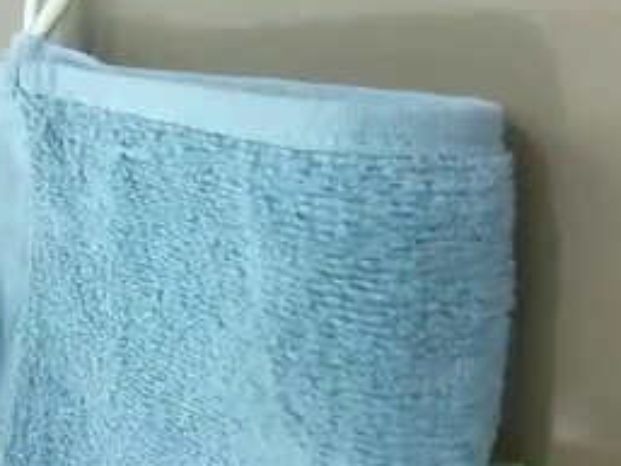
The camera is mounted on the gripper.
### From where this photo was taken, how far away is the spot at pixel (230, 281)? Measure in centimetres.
16.3

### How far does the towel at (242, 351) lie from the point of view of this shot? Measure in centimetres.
16.3

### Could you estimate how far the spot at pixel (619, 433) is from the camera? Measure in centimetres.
13.0

